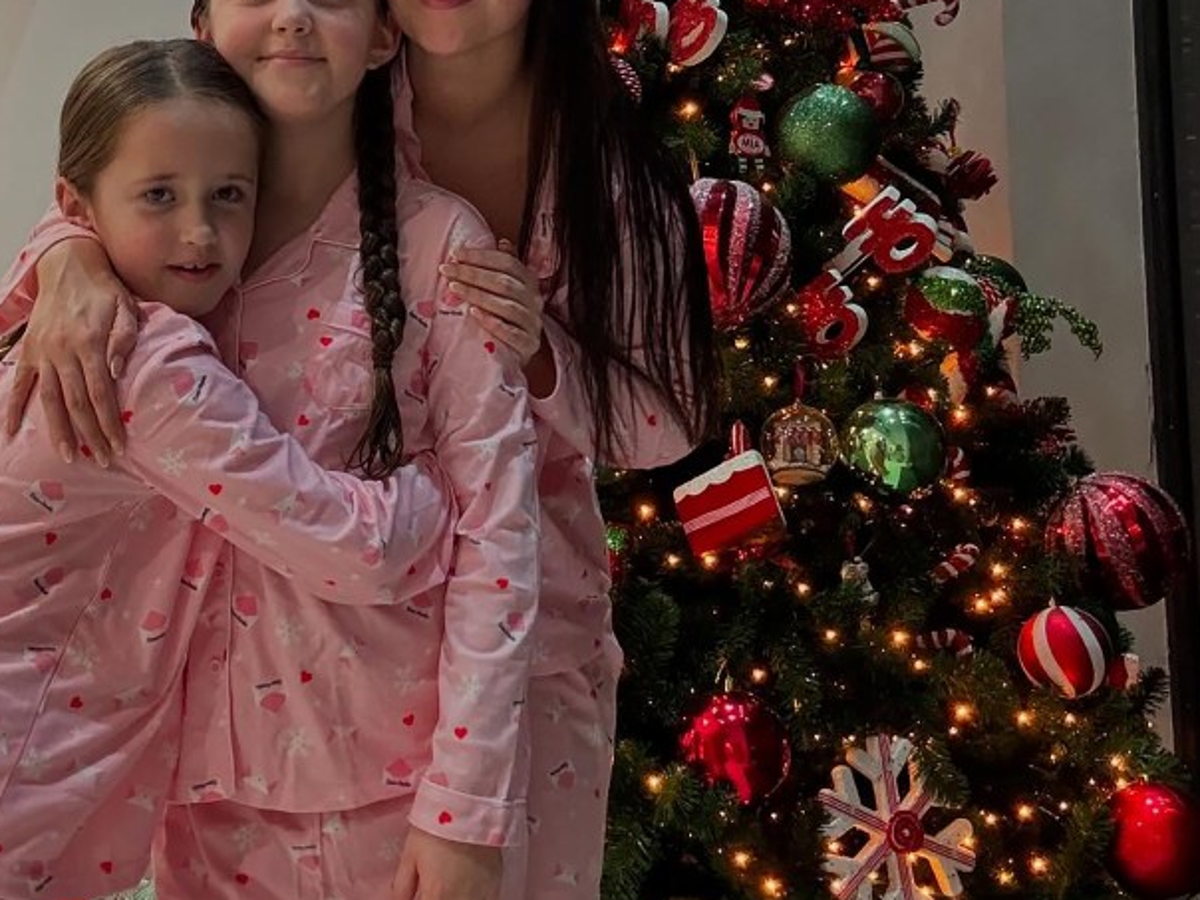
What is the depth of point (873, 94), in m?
2.012
